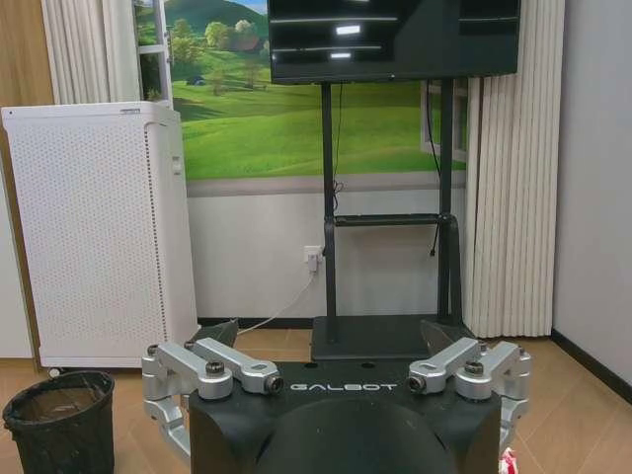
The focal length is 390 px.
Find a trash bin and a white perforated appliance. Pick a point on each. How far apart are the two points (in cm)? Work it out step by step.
Trash bin: pixel (57, 420), depth: about 89.3 cm
White perforated appliance: pixel (100, 167), depth: about 139.9 cm
Gap in the image plane: about 70.7 cm
Depth gap = 139.9 - 89.3 = 50.6 cm
Total distance = sqrt(gap in the image plane^2 + depth gap^2) = sqrt(70.7^2 + 50.6^2) = 86.9 cm
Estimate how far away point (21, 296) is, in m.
1.547
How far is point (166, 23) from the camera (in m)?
1.795
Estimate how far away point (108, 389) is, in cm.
104.5
